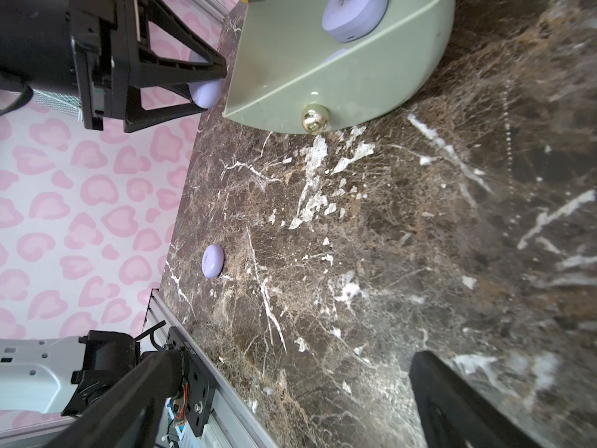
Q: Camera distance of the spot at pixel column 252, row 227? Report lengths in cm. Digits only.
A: 34.7
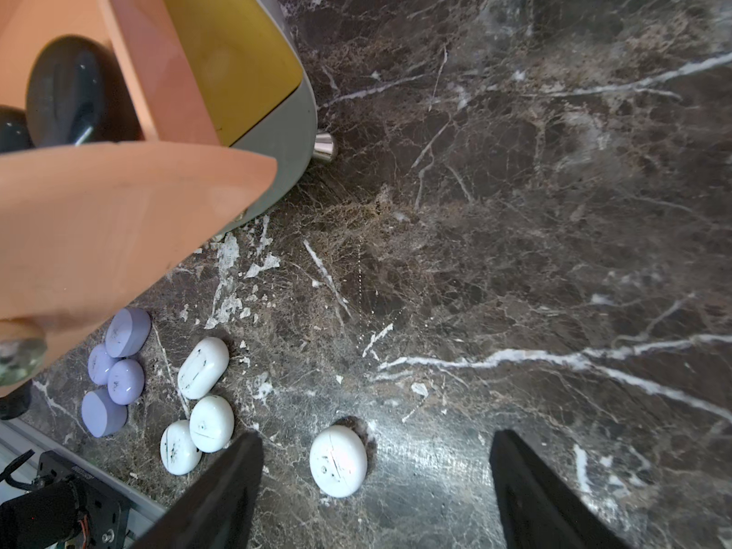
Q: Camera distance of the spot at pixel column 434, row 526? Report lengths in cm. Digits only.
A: 22.9
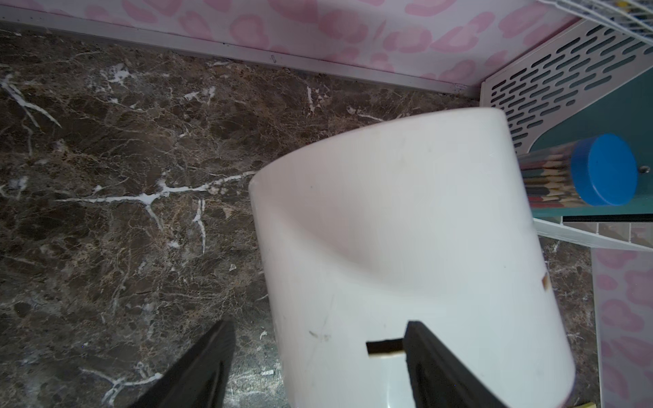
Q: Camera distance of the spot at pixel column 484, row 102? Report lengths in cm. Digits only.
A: 43.5
